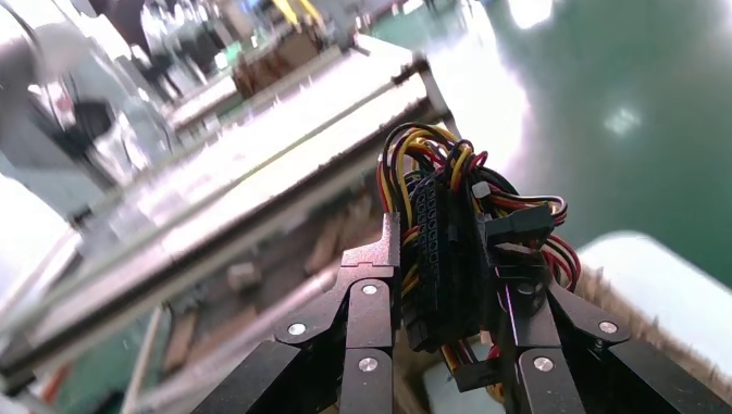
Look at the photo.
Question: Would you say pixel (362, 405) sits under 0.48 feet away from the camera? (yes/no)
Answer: Yes

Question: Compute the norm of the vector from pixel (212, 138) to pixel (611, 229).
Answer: 4.3 feet

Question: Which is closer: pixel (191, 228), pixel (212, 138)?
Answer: Pixel (191, 228)

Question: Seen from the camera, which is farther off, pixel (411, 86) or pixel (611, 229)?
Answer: Pixel (611, 229)

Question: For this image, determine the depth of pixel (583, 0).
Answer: 10.9 feet

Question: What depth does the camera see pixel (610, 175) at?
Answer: 5.7 feet

